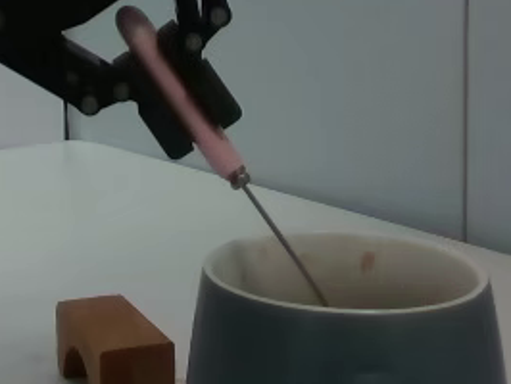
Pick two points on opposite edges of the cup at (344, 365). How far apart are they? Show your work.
True size ≈ 8.5 cm
Opposite edges: (189, 365), (502, 365)
Size in pixels = 502 - 189 = 313 px
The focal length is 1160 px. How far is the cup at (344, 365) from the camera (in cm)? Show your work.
Distance = focal length * true size / size in pixels = 1160 * 8.5 / 313 = 31.5 cm
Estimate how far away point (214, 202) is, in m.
0.791
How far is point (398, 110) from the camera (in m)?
0.731
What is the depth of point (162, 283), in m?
0.616
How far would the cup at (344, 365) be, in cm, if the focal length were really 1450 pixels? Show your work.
Distance = focal length * true size / size in pixels = 1450 * 8.5 / 313 = 39.4 cm
